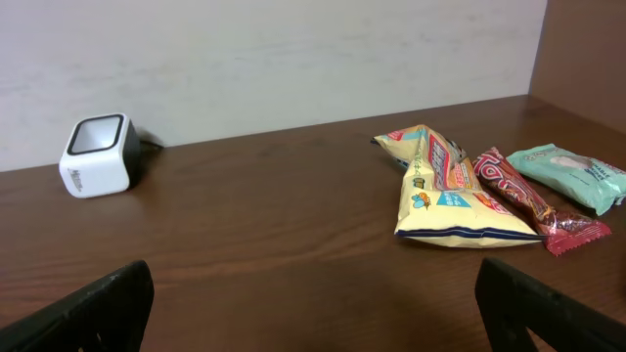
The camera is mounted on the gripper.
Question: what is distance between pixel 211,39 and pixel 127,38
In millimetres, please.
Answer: The distance is about 129 millimetres.

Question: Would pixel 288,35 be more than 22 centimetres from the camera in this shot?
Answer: yes

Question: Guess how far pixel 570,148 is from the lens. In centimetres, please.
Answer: It's about 45.3 centimetres away.

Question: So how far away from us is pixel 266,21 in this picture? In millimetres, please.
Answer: Maybe 514 millimetres.

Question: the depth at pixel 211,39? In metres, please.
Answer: That's 0.513 metres.

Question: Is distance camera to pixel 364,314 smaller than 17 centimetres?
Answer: no

